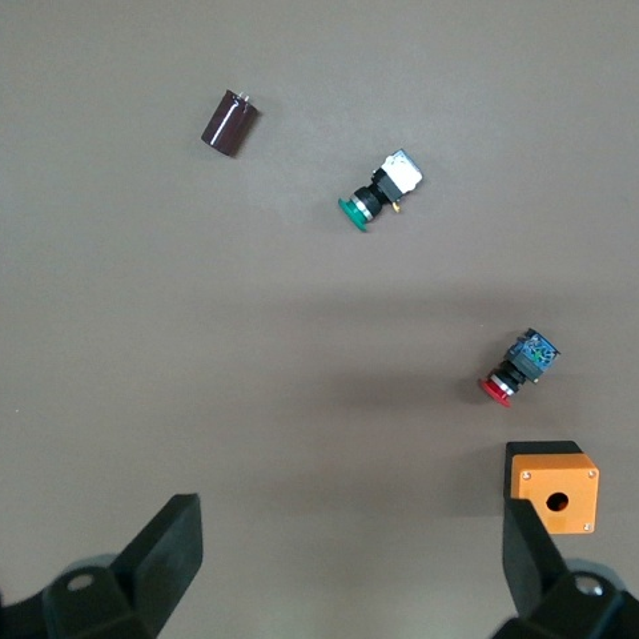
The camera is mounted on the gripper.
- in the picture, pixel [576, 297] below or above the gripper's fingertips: above
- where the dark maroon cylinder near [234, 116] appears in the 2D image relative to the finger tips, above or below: above
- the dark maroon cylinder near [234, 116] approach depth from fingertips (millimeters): 324
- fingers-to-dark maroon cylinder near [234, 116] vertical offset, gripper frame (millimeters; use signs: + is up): +208
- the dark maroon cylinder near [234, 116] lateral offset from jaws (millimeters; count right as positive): -126
